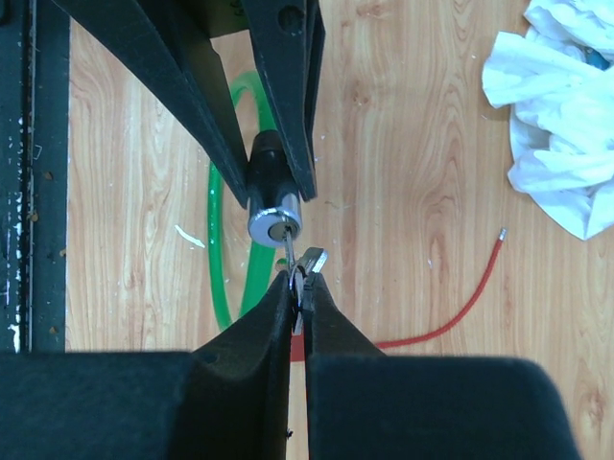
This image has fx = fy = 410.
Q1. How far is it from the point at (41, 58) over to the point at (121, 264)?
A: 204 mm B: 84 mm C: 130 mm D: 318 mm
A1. A: 204 mm

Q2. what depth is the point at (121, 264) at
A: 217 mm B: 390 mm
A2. B: 390 mm

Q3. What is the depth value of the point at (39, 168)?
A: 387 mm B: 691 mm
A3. A: 387 mm

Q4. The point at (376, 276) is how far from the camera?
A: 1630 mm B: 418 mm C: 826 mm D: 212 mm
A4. B: 418 mm

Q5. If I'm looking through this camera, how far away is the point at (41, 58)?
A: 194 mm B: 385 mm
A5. B: 385 mm

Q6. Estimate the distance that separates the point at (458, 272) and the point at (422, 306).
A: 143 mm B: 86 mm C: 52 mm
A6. C: 52 mm

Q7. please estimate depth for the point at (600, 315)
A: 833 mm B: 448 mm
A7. B: 448 mm

